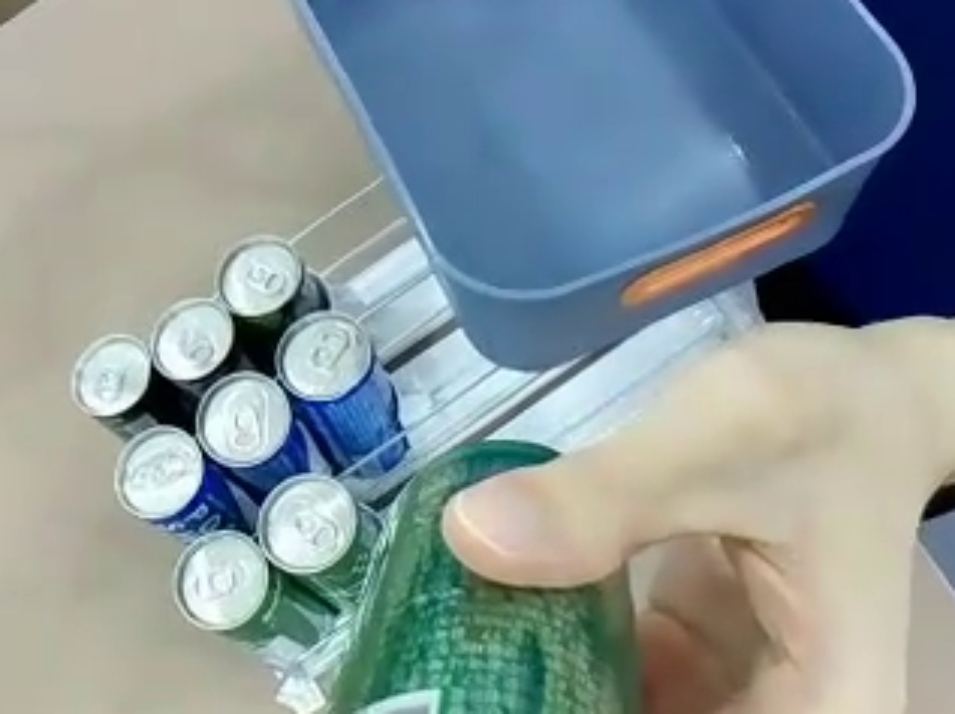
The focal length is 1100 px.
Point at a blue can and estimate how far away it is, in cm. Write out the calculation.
Pixel: (335, 381)
Endpoints: (301, 419), (386, 373)
Size in the image = sqrt((386 - 301)^2 + (419 - 373)^2) = 97 px
Physical size ≈ 5.5 cm
Depth = focal length * physical size / size in the image = 1100 * 5.5 / 97 = 62.4 cm
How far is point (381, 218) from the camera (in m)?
0.785
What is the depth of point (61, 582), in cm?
80.6
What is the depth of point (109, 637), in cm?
78.1
